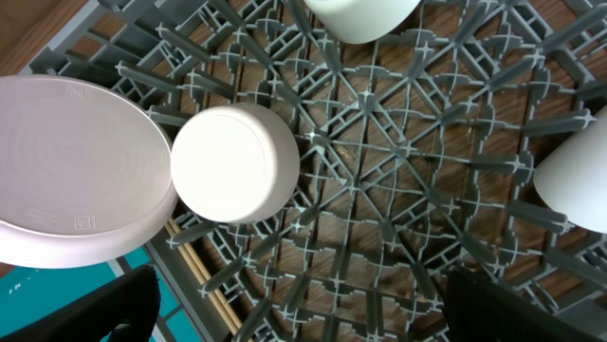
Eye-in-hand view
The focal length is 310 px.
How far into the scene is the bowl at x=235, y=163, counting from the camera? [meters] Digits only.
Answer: 0.256
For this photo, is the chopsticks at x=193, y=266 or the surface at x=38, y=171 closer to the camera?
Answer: surface at x=38, y=171
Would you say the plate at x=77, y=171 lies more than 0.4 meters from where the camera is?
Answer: No
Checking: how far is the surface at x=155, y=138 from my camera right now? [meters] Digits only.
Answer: 0.311
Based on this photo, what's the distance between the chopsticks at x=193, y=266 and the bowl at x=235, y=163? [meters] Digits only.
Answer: 0.157
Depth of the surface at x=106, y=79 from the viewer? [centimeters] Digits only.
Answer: 34.7
